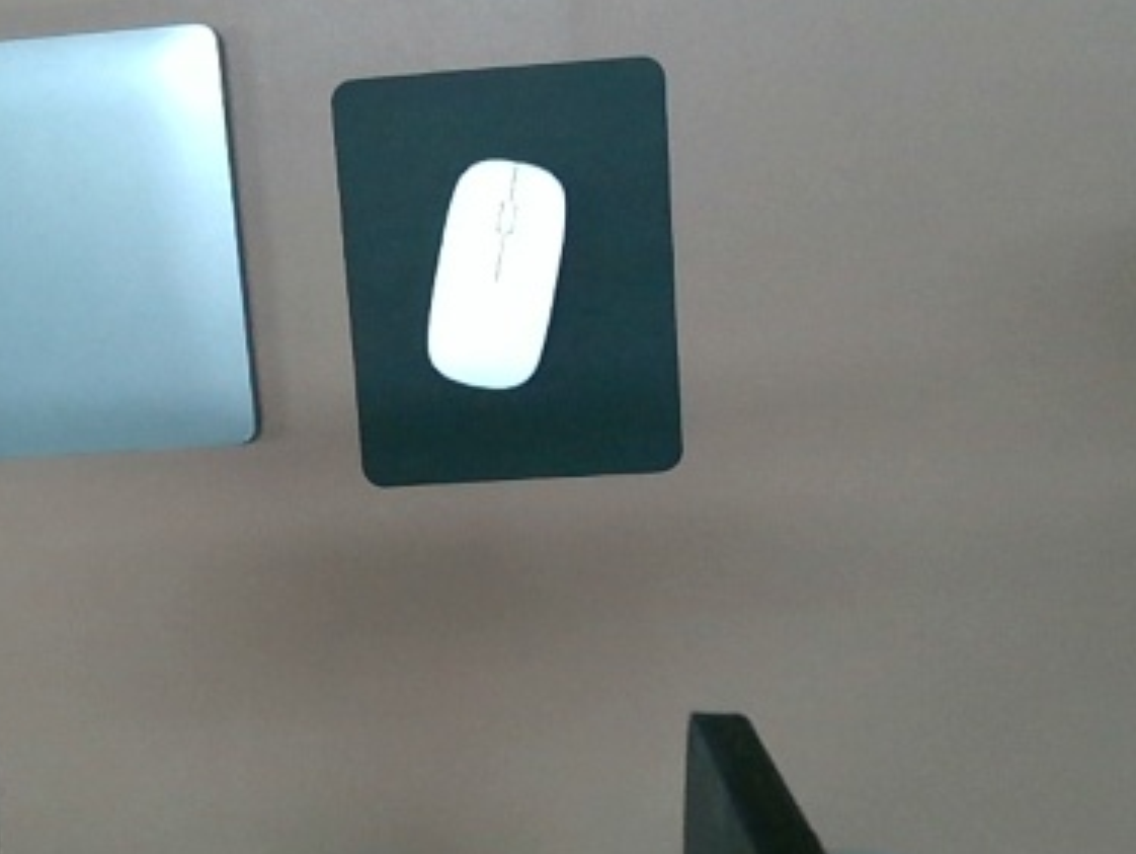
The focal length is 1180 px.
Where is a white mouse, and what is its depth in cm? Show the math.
Pixel: (499, 265)
Endpoints: (475, 387), (518, 163)
Size in the image = √((518 − 475)² + (387 − 163)²) = 228 px
True size ≈ 11.4 cm
Depth = focal length × true size / size in the image = 1180 × 11.4 / 228 = 59.0 cm
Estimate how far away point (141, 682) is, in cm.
63.3
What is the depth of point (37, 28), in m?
0.589
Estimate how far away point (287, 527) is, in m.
0.615
